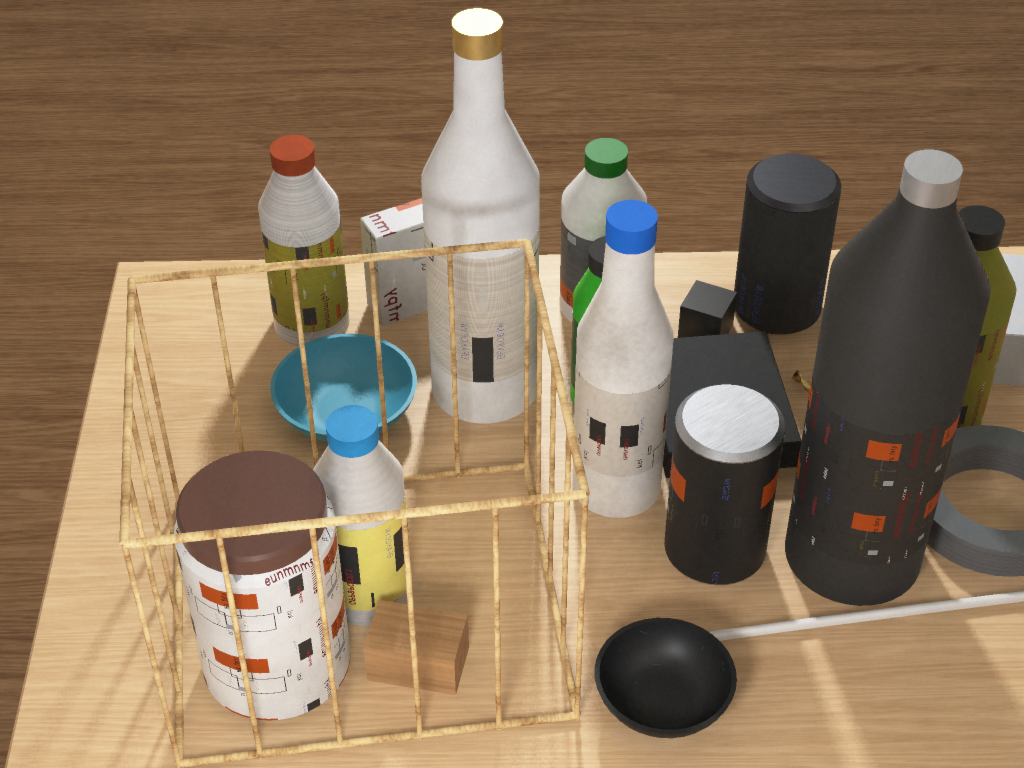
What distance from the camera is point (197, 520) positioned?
3.044 ft

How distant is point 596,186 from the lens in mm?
1185

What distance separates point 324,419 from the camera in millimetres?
1187

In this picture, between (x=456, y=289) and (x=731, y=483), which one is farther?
(x=456, y=289)

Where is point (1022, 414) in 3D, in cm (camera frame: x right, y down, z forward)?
(35.9, 2.1, 119.4)

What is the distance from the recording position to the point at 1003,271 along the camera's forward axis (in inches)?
42.84

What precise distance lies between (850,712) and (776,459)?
15.7 cm

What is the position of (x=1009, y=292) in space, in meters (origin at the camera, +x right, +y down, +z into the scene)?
(0.320, -0.059, 1.094)

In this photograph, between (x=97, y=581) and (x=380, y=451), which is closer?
(x=380, y=451)

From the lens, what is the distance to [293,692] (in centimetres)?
99.1

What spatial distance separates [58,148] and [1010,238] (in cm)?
148.5

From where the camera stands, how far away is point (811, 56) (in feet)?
9.461

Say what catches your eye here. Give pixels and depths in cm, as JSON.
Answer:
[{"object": "can", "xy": [786, 242], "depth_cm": 118.9}, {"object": "block", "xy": [432, 642], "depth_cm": 101.1}]

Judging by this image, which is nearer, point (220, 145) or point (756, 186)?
point (756, 186)

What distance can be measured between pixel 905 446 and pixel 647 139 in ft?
5.891

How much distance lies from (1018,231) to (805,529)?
162.8 cm

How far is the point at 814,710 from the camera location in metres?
1.016

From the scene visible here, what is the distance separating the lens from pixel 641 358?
3.376ft
